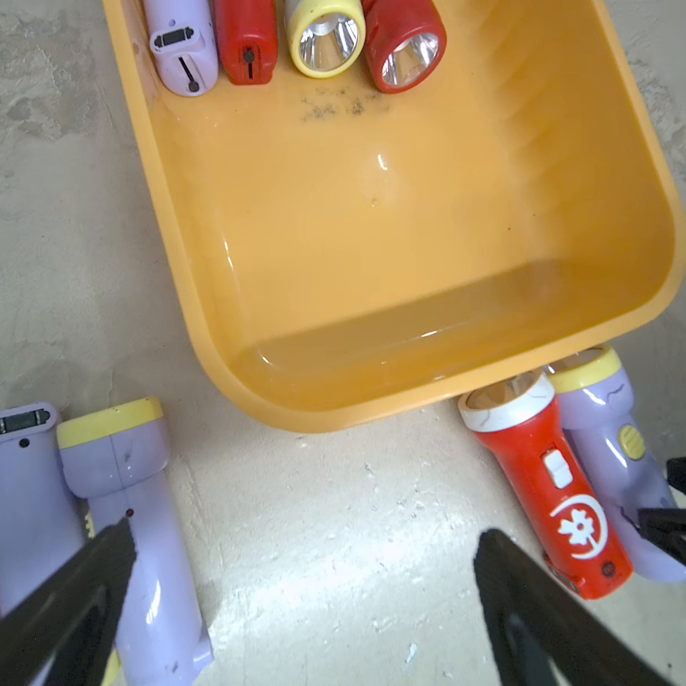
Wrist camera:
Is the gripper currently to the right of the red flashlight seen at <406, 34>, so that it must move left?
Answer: nope
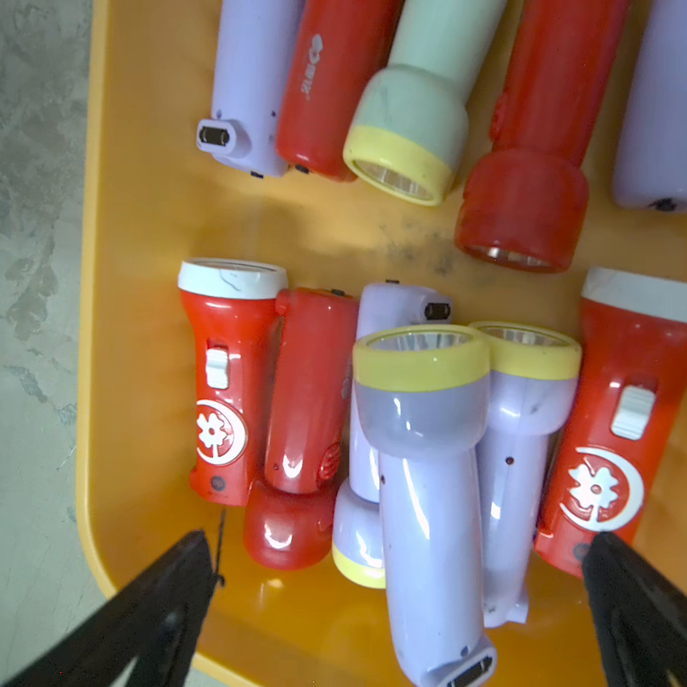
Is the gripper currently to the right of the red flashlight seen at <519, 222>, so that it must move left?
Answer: nope
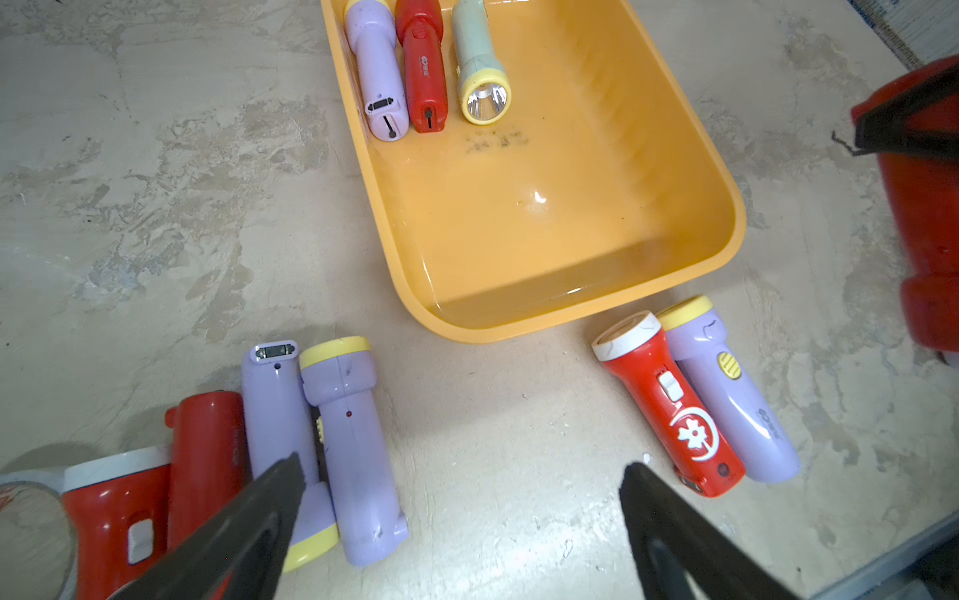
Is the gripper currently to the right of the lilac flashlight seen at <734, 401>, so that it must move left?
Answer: nope
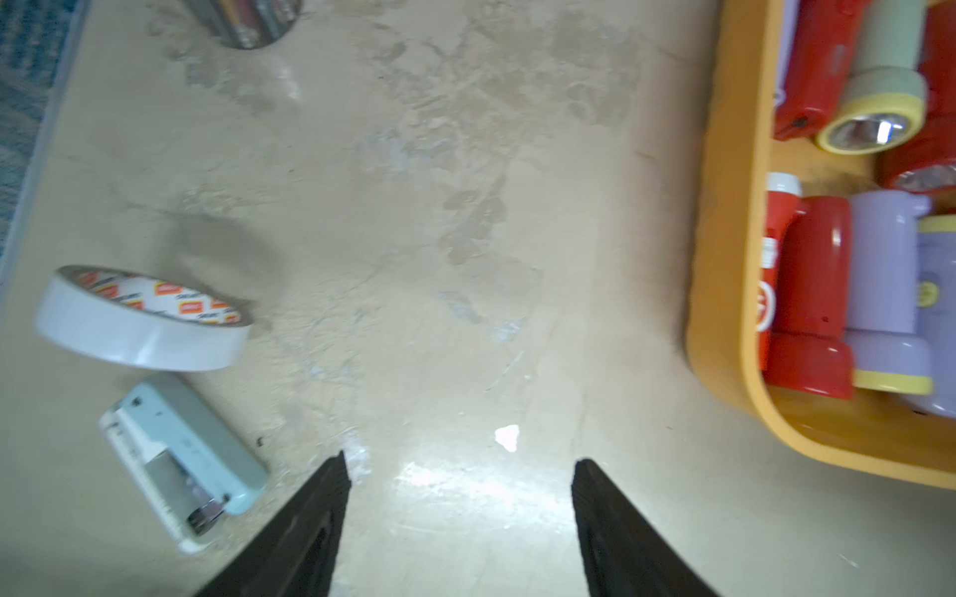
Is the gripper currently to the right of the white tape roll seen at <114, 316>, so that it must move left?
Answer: yep
